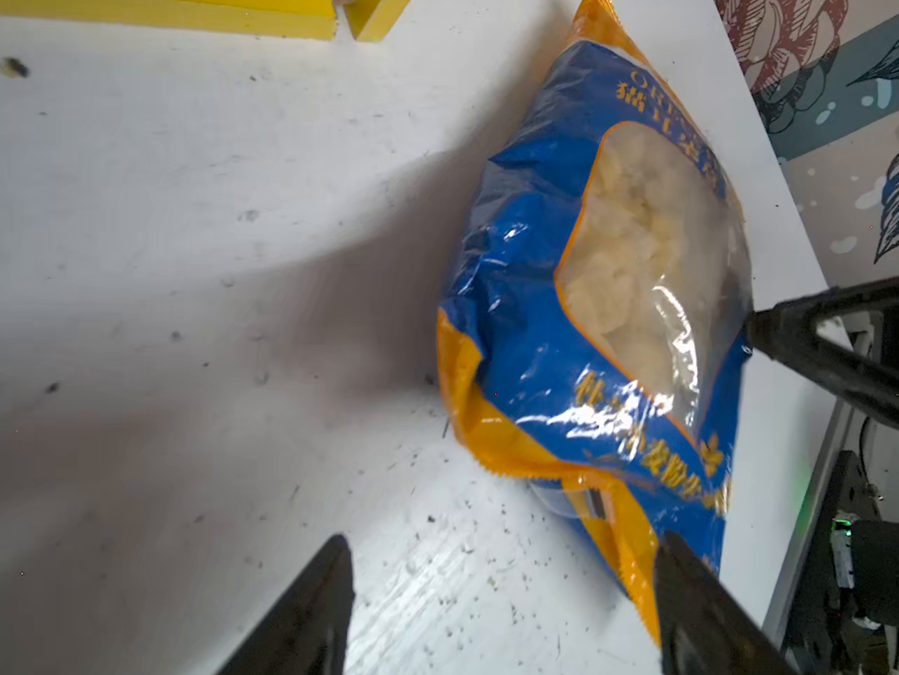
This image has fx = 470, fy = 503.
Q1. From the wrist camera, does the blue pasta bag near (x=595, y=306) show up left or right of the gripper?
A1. Right.

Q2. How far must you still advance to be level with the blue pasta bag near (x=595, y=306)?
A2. 73 mm.

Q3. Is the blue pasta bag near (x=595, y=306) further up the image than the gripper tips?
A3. Yes.

